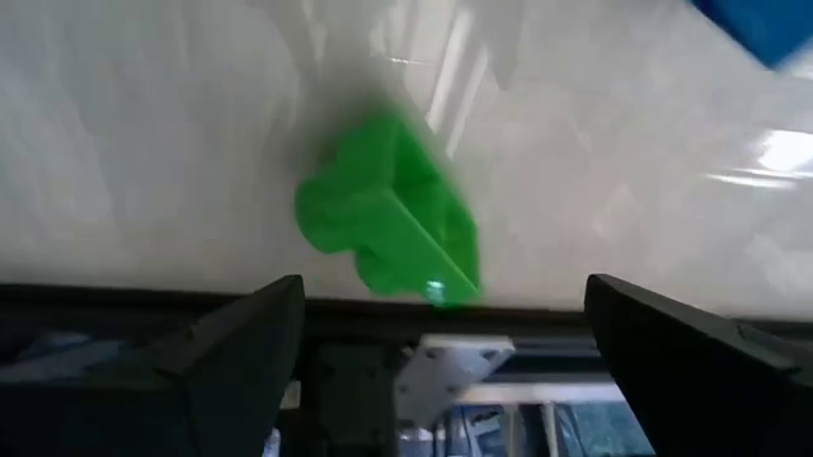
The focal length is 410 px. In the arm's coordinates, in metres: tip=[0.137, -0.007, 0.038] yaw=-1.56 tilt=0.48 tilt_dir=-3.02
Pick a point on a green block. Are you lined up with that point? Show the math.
Green block: at (391, 226)
Going straight down, the gripper lands at: (438, 258)
Gap right in the picture: about -0.014 m
Gap up in the picture: about 0.012 m
Picture right, in the arm's axes = (cos(yaw), sin(yaw)) = (cos(-1.56), sin(-1.56)) = (0.011, -1.000)
Picture up, in the arm's axes = (-sin(yaw), cos(yaw)) = (1.000, 0.011)
Move = gap right * picture right + gap up * picture up = -0.014 * (0.011, -1.000) + 0.012 * (1.000, 0.011) = (0.012, 0.014) m
New position = tip + move = (0.137, -0.007) + (0.012, 0.014) = (0.149, 0.007) m
Distance to move = sqrt(0.012^2 + 0.014^2) = 0.018 m
Lined up (within 0.02 m)? 0.018 < 0.02, so yes
